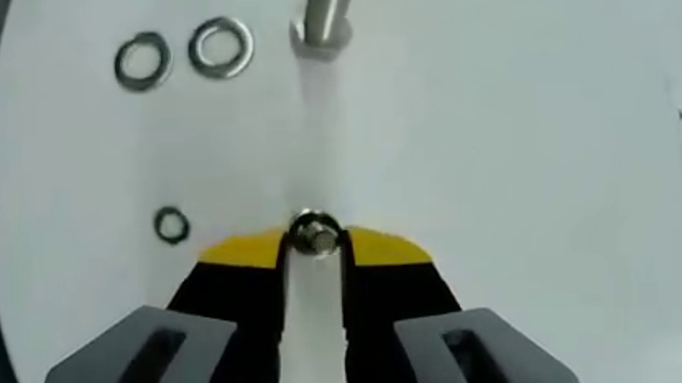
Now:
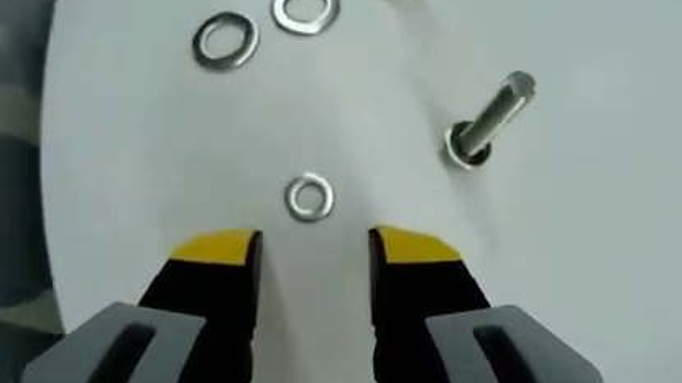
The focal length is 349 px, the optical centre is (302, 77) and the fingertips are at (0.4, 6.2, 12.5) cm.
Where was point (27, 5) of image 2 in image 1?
out of view
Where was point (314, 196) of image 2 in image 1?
[176, 223]
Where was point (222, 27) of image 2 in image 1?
[144, 47]
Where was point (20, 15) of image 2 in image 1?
out of view
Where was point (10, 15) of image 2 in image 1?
out of view
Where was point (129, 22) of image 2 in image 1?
[72, 14]
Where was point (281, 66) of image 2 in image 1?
[181, 103]
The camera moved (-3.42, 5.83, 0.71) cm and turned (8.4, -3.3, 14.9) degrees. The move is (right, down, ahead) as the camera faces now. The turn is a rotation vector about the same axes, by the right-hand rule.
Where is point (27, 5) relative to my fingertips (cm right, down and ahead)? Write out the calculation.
Same point in image 1: out of view, so can't triangulate
Depth ≈ 20.7 cm
Right of the camera ≈ -21.6 cm
Down from the camera ≈ -5.6 cm
From the fingertips = (right, down, depth) − fingertips = (-21.6, -5.6, 20.7) − (0.4, 6.2, 12.5) = (-22.0, -11.8, 8.2) cm
Would the fingertips close on that exact spot? no
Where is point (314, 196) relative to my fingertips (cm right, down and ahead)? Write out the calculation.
Same point in image 1: (176, 223)
Lens distortion: too large to triangulate
Depth ≈ 13.3 cm
Right of the camera ≈ 0.5 cm
Down from the camera ≈ 4.7 cm
From the fingertips = (right, down, depth) − fingertips = (0.5, 4.7, 13.3) − (0.4, 6.2, 12.5) = (0.1, -1.5, 0.8) cm
Would the fingertips close on that exact spot? maybe
